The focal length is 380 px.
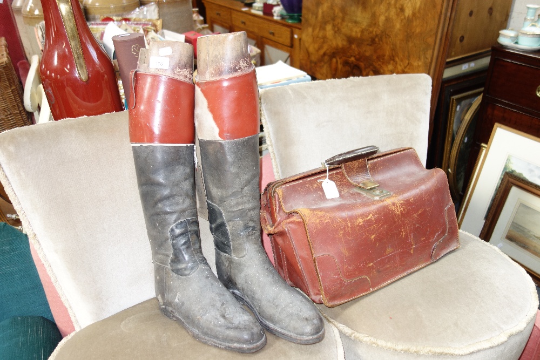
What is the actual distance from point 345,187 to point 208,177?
335mm

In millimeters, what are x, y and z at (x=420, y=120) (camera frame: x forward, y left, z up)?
(1203, -472, 187)

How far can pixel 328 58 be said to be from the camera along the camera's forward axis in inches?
78.6

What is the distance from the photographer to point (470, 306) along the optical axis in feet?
2.85

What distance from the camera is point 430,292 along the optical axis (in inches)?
35.7

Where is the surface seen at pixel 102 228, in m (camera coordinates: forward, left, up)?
(0.86, 0.37, -0.11)

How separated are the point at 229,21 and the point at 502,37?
240 cm

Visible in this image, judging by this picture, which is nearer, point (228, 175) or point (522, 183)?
point (228, 175)

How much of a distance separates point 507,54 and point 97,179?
1463mm

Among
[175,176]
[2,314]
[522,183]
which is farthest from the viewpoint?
[522,183]

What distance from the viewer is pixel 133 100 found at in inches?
29.9

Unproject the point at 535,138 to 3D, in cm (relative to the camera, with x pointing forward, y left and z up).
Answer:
(142, -98, 15)

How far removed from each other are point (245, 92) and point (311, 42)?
1.43m

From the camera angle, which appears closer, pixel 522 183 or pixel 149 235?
pixel 149 235

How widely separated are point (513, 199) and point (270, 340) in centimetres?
123

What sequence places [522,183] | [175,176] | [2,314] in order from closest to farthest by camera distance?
[175,176]
[2,314]
[522,183]

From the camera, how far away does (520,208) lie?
1.50 meters

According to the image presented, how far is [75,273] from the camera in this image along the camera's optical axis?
0.84 metres

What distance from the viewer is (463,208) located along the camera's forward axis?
171 cm

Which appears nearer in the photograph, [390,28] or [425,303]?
[425,303]

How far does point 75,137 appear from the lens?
81 centimetres

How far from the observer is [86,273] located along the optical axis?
85cm

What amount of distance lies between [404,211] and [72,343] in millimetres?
786
